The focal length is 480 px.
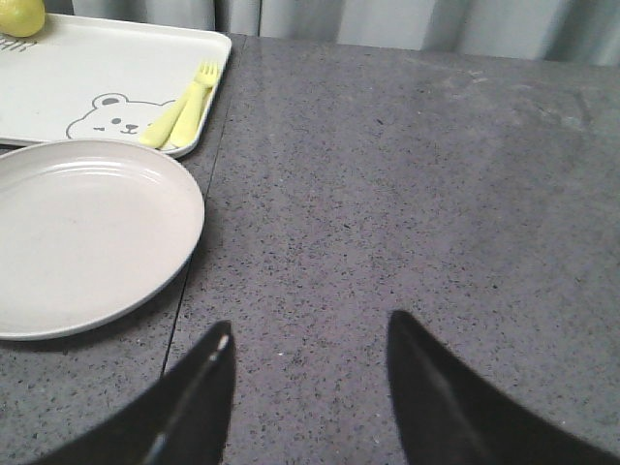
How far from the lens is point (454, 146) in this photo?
0.509 m

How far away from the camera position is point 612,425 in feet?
0.988

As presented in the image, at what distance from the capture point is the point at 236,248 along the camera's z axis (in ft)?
1.243

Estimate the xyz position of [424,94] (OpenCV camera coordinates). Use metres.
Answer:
(0.144, -0.155, 0.585)

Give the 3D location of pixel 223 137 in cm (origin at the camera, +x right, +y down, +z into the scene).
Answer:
(-8.5, -8.6, 48.6)

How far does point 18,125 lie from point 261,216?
0.261 m

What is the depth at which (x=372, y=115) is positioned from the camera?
54.0cm

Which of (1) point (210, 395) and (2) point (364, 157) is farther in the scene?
(2) point (364, 157)

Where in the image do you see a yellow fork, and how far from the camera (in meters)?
(183, 102), 0.506 meters

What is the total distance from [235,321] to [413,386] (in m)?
0.251

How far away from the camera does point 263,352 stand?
31.4 centimetres

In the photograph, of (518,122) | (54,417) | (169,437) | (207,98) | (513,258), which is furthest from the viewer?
(518,122)

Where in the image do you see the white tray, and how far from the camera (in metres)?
(86, 78), 0.532 metres

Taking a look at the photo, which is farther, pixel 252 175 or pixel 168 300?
pixel 252 175

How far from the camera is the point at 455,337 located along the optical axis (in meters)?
0.337

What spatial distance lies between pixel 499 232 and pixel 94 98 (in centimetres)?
42.6

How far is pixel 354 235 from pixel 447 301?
9.1 centimetres

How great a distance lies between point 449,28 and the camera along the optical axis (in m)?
0.676

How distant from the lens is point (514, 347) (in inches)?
13.22

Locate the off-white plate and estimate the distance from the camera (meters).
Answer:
[82, 237], 0.372 meters
